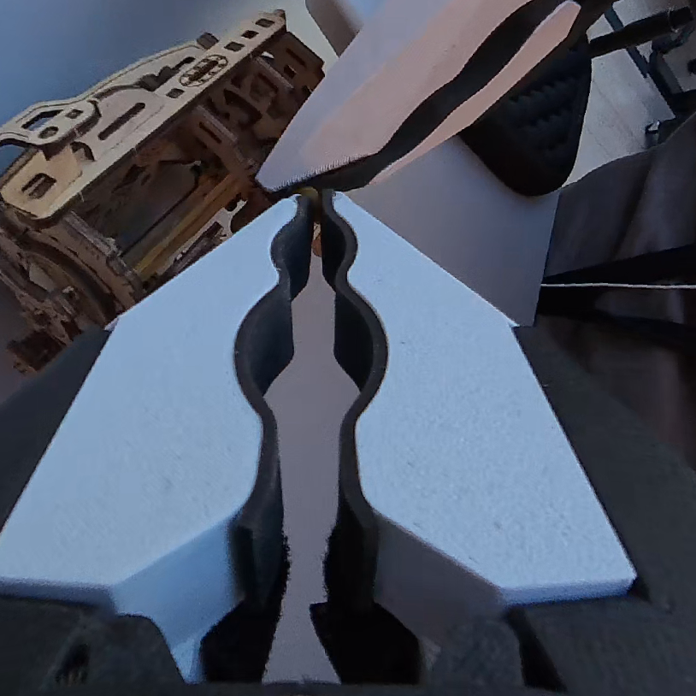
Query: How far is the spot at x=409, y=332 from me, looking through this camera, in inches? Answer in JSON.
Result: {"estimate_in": 4}
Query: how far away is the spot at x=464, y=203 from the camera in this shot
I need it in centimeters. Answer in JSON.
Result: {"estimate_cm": 34}
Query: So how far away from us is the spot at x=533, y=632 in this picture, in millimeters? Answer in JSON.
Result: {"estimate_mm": 65}
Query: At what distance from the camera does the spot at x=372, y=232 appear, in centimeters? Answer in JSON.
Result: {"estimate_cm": 12}
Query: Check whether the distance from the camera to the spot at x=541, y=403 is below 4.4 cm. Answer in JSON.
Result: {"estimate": false}
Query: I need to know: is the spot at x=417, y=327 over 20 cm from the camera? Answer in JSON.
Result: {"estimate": false}
